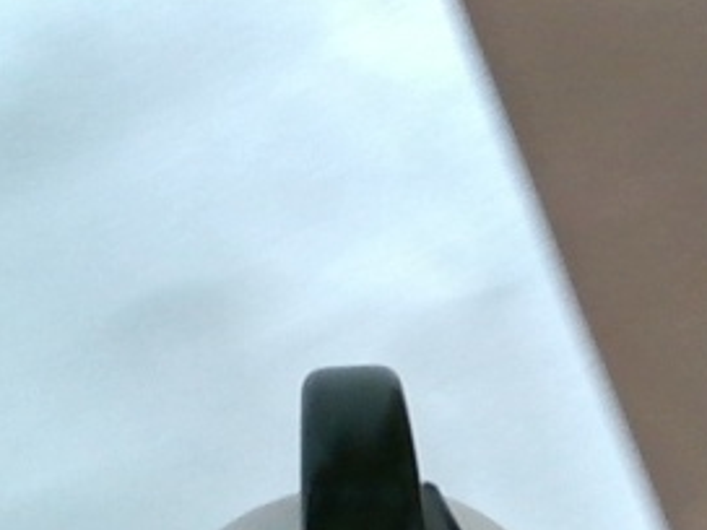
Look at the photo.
range to the spot at <209, 68>:
24 centimeters
camera range gap the spot at <638, 520> over the spot at <175, 27>:
6 centimeters
distant one of the spot at <313, 323>, the spot at <380, 489>:
the spot at <313, 323>
measured depth of the spot at <526, 242>:
26 centimeters
the spot at <502, 411> z distance from camera:
28 centimeters
the spot at <209, 68> / the spot at <638, 520> distance:
18 centimeters
